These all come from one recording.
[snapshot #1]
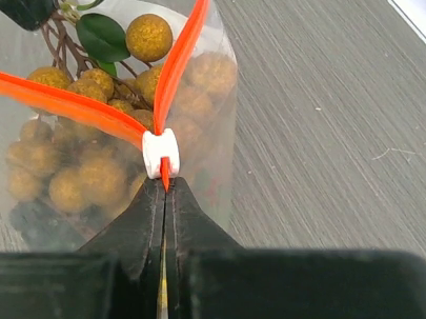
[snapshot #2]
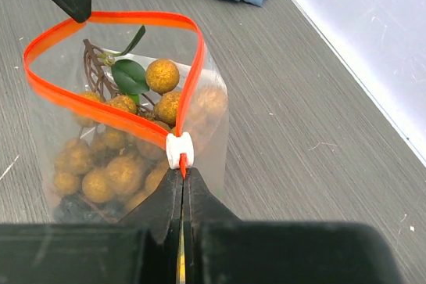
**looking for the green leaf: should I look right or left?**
left

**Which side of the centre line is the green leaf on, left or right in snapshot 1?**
left

